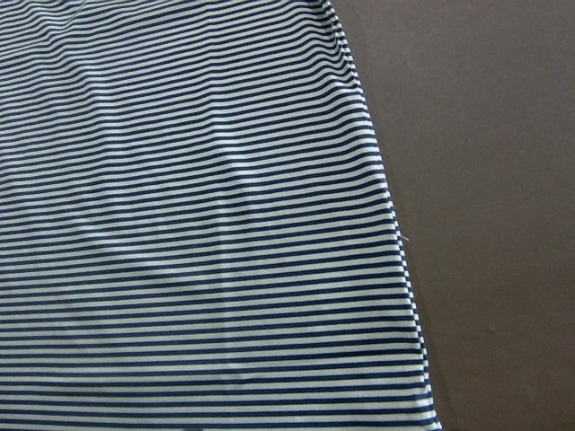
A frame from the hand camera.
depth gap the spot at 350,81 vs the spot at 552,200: 0.042 m
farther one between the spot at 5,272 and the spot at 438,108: the spot at 5,272
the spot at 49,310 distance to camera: 0.298 m
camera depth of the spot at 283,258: 0.268 m
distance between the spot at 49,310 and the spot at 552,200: 0.339 m
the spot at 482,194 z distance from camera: 0.251 m
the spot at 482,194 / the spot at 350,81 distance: 0.113 m
